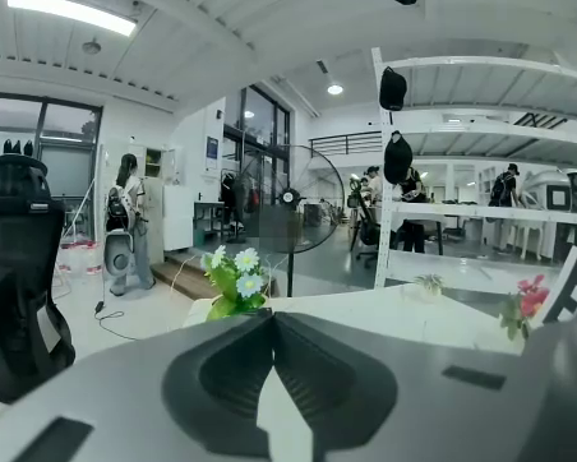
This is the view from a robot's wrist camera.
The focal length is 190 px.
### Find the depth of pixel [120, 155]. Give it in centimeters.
Approx. 188.0 centimeters

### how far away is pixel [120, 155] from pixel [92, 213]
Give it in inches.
Approx. 41.7 inches

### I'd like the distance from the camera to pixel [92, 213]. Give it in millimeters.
Approx. 2044 millimeters

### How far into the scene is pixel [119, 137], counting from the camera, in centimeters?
Approx. 208.7 centimeters

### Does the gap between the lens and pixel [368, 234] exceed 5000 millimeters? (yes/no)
No

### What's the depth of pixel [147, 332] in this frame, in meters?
Approx. 1.303 meters

